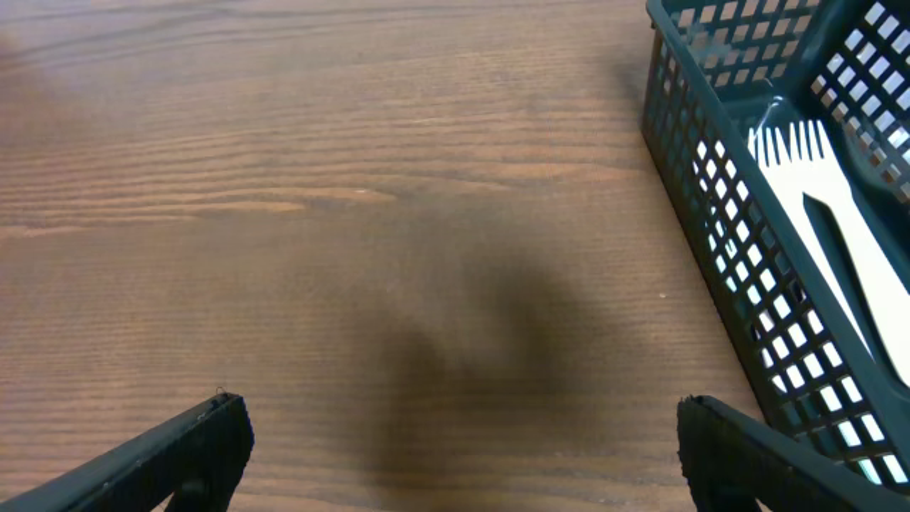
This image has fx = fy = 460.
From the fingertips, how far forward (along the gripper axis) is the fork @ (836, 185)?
Around 19 cm to go.
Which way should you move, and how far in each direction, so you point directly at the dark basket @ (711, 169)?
I'd say 12 cm right and 1 cm up.
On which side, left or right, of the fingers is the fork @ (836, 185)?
Easy: right.
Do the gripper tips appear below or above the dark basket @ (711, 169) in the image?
In the image, the gripper tips are below the dark basket @ (711, 169).
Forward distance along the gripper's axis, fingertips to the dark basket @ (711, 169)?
15 cm or so.
